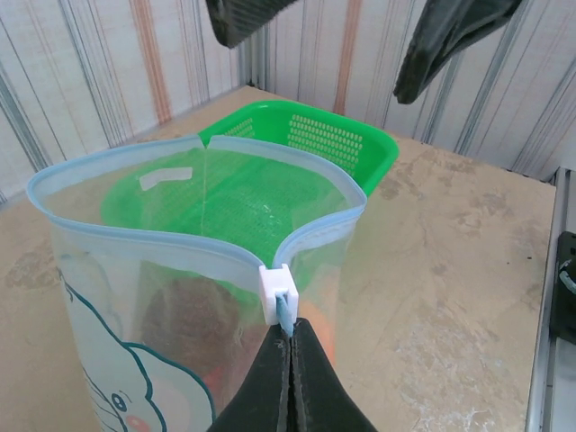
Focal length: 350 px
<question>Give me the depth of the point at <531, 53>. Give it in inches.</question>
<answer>24 inches</answer>
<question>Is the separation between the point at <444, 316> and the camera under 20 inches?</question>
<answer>yes</answer>
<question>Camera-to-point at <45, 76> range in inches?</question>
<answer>21 inches</answer>
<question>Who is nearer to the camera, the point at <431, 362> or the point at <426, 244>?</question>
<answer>the point at <431, 362></answer>
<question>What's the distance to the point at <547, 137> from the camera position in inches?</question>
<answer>26 inches</answer>
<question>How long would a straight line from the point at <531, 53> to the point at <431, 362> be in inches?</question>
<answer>22 inches</answer>
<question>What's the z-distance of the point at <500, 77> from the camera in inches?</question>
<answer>25 inches</answer>
